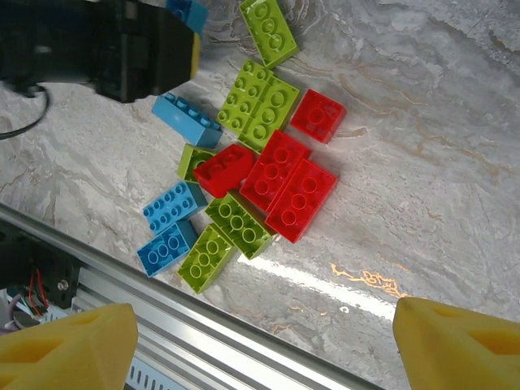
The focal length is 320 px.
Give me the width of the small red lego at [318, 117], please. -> My estimate is 0.036 meters.
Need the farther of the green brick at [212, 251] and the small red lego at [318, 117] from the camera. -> The green brick is further away.
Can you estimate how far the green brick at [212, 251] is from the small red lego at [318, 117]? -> About 0.154 meters apart.
